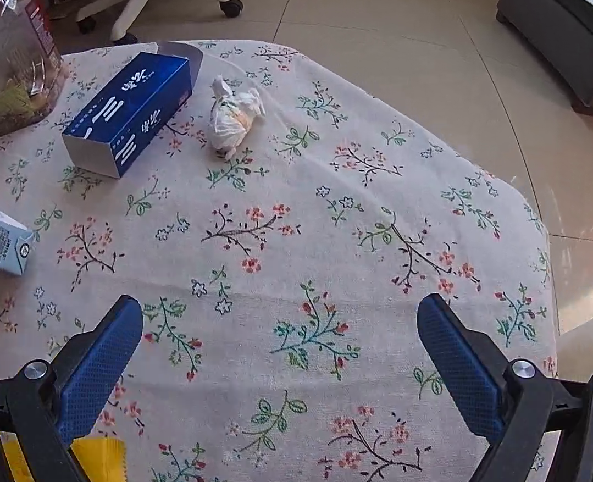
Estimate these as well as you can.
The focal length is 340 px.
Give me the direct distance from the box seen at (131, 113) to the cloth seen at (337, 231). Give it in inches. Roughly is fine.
6 inches

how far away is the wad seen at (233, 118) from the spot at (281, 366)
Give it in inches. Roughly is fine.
6 inches

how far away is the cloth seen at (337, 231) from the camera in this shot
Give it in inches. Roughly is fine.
8 inches

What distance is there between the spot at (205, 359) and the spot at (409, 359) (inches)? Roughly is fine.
4 inches

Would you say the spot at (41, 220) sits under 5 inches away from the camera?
no

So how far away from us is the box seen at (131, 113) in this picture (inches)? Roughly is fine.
8 inches

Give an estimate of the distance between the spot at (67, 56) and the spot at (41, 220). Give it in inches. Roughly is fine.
10 inches

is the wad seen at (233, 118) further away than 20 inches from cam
no

